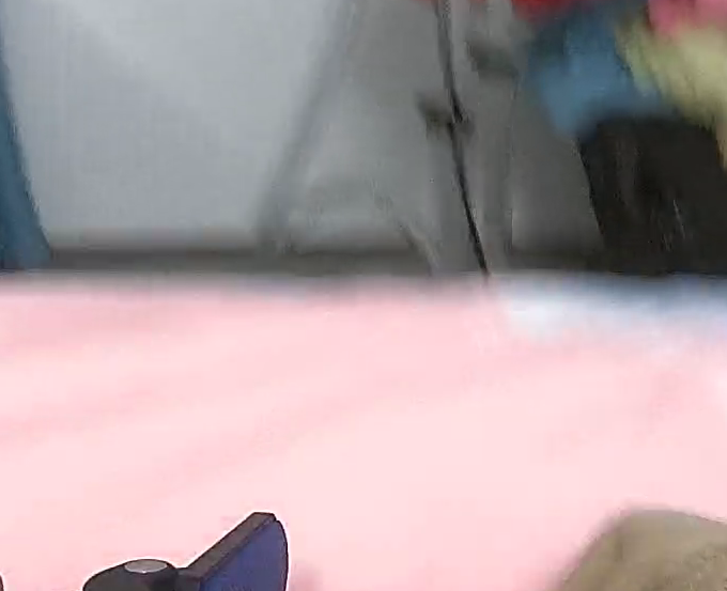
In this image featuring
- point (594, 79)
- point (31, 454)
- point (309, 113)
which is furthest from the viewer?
point (309, 113)

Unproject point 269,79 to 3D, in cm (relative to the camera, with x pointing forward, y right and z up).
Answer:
(131.5, -16.4, 36.6)

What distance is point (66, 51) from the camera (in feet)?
4.390

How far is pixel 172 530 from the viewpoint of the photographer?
0.659ft

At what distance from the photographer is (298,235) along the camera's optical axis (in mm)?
1446

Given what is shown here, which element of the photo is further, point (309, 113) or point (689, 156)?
point (309, 113)

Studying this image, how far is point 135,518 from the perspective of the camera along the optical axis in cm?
20.4

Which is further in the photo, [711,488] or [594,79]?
[594,79]

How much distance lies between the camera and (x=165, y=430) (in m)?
0.228

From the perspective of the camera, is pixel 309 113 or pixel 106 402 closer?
pixel 106 402

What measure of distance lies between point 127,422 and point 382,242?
120.3 cm

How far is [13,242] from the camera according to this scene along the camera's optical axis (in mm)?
1495

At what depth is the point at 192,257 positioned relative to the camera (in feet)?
4.910

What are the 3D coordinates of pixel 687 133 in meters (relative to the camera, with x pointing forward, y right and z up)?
(0.821, 0.356, 0.186)

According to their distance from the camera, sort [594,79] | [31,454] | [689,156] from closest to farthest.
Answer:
[31,454] → [689,156] → [594,79]

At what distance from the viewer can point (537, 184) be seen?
111.6cm

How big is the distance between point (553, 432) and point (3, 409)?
172mm

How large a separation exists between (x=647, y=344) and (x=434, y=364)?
7.2cm

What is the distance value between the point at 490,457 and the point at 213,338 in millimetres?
100

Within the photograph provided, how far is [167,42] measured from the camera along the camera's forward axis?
1.304 metres

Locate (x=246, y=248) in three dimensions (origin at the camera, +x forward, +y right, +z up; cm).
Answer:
(148.9, -22.1, 8.9)

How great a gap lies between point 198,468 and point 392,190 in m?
1.172

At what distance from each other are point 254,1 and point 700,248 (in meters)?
0.866
